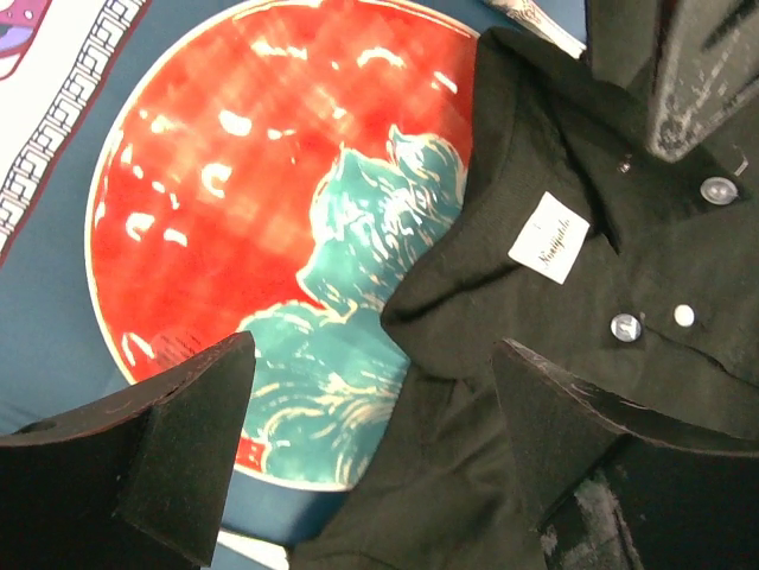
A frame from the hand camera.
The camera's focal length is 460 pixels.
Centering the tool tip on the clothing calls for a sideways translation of 1.1 inches to the right.
